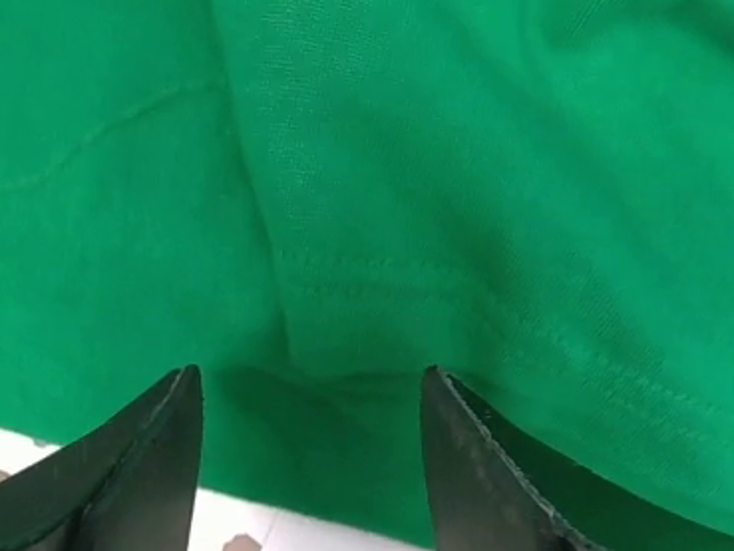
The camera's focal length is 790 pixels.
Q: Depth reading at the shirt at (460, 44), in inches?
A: 5.5
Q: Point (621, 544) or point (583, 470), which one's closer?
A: point (621, 544)
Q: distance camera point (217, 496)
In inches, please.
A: 6.8
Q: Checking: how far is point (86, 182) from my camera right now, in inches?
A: 6.0
